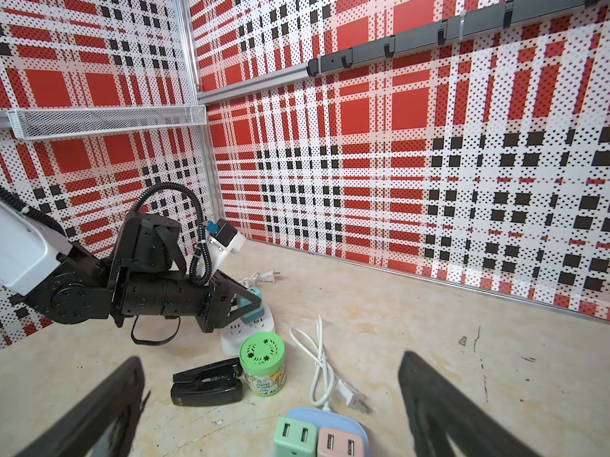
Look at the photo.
In real life, the stapler is about 9.9 cm long.
Weighing the wall basket against the stapler for camera distance, the nearer is the stapler.
